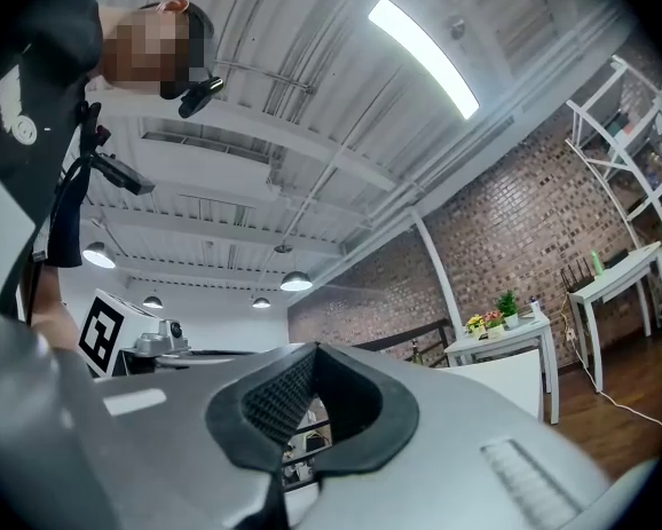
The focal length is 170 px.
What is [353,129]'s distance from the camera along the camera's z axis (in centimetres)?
145.2

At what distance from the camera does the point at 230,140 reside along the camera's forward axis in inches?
53.81

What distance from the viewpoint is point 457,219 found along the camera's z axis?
5.876ft

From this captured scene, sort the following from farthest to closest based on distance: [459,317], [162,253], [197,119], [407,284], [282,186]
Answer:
[162,253] > [407,284] > [282,186] > [459,317] > [197,119]

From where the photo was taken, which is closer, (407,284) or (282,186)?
(282,186)

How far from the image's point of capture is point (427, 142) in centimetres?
167.7

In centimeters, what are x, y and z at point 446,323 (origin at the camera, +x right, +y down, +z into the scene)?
(135.8, 68.6, 180.2)

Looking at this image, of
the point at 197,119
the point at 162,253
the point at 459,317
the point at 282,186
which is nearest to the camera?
the point at 197,119

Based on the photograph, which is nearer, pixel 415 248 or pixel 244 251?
pixel 415 248

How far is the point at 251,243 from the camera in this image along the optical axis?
2.646 meters

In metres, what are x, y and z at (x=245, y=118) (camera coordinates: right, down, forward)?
(-0.673, -1.188, 1.049)

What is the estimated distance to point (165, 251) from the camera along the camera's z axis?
2779mm

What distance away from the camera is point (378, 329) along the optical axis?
2.704m

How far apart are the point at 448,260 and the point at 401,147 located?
144.9 cm

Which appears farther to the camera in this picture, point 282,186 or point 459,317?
point 282,186

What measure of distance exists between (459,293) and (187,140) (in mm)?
3343

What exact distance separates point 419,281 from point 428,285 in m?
0.144

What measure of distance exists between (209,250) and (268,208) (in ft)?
5.904

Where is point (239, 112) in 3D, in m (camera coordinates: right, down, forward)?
(-0.724, -1.244, 1.022)

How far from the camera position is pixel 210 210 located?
2160mm

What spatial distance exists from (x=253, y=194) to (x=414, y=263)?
220.4cm

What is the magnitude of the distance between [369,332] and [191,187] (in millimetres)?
3292

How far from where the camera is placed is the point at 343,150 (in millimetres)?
1525
